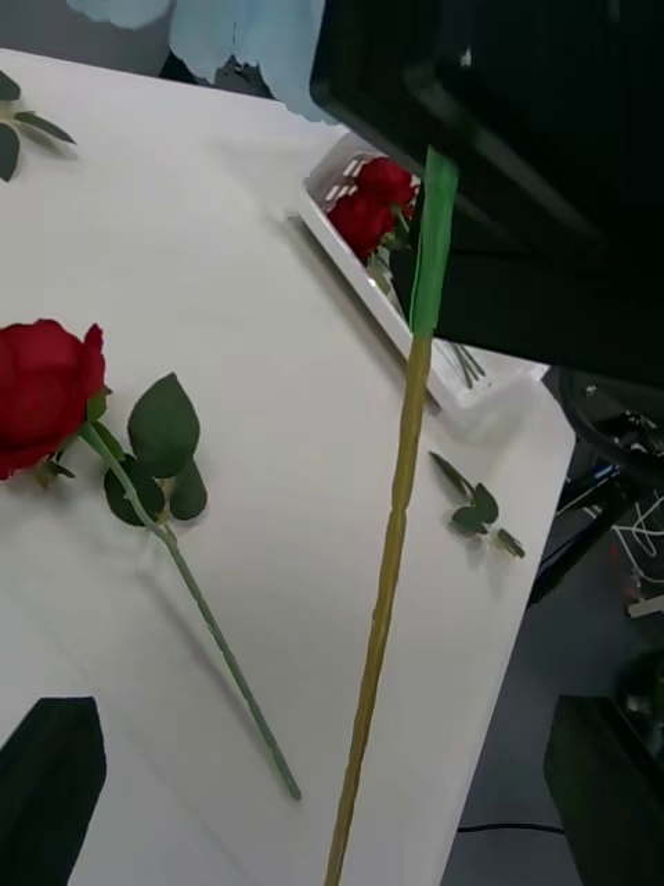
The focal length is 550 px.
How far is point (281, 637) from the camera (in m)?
0.368
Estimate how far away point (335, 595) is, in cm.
41.7
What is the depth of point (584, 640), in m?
2.168
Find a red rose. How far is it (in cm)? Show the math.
Position in the image: (49, 396)
Edges: (52, 321), (52, 453)
Size in pixels = 453 - 321 = 132 px
True size ≈ 7.1 cm
Depth = focal length × true size / size in pixels = 550 × 7.1 / 132 = 29.6 cm
